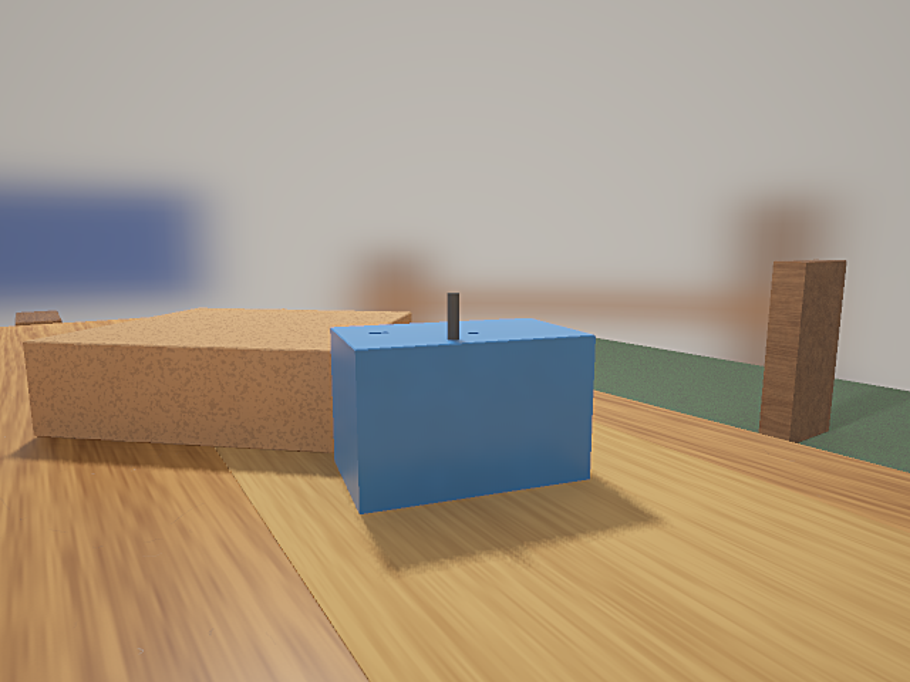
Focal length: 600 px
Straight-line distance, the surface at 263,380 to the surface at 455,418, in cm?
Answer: 12 cm
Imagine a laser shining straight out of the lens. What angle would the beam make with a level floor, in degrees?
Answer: 9 deg
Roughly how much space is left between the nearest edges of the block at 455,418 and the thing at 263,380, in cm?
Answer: 1 cm
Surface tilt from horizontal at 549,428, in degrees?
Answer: 90 deg
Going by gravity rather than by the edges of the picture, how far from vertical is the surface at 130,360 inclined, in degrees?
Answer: 0 deg
